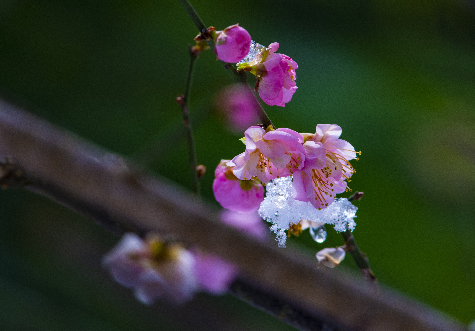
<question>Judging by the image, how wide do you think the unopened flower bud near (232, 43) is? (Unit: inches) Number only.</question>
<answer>0.5</answer>
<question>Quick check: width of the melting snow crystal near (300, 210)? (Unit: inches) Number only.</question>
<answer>1.1</answer>
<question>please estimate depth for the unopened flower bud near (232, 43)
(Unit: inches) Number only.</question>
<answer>6.2</answer>
